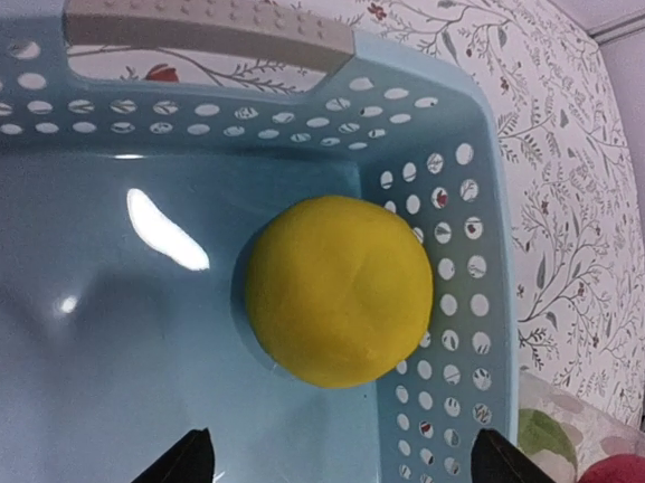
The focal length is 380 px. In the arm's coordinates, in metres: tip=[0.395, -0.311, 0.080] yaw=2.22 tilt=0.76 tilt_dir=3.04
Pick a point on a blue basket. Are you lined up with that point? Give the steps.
Blue basket: at (123, 348)
Where the gripper would land if it went straight down: (249, 389)
Gap right in the image ≈ -0.054 m
Gap up in the image ≈ 0.020 m
Image right, in the arm's axes = (cos(yaw), sin(yaw)) = (cos(2.22), sin(2.22)) = (-0.605, 0.797)
Image up, in the arm's axes = (-sin(yaw), cos(yaw)) = (-0.797, -0.605)
Move = gap right × image right + gap up × image up = -0.054 × (-0.605, 0.797) + 0.020 × (-0.797, -0.605) = (0.017, -0.055) m
New position = tip + move = (0.395, -0.311) + (0.017, -0.055) = (0.412, -0.366) m
Length of the move = √(0.017² + (-0.055)²) = 0.058 m
Lined up (within 0.02 m)? 0.058 ≥ 0.02, so no
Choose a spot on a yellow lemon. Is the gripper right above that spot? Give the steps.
Yellow lemon: at (339, 275)
Where the gripper would land if it went straight down: (249, 389)
Gap right in the image ≈ 0.012 m
Gap up in the image ≈ 0.049 m
Image right, in the arm's axes = (cos(yaw), sin(yaw)) = (cos(2.22), sin(2.22)) = (-0.605, 0.797)
Image up, in the arm's axes = (-sin(yaw), cos(yaw)) = (-0.797, -0.605)
Move = gap right × image right + gap up × image up = 0.012 × (-0.605, 0.797) + 0.049 × (-0.797, -0.605) = (-0.046, -0.020) m
New position = tip + move = (0.395, -0.311) + (-0.046, -0.020) = (0.349, -0.331) m
Length of the move = √((-0.046)² + (-0.020)²) = 0.050 m
Lined up (within 0.02 m)? 0.050 ≥ 0.02, so no
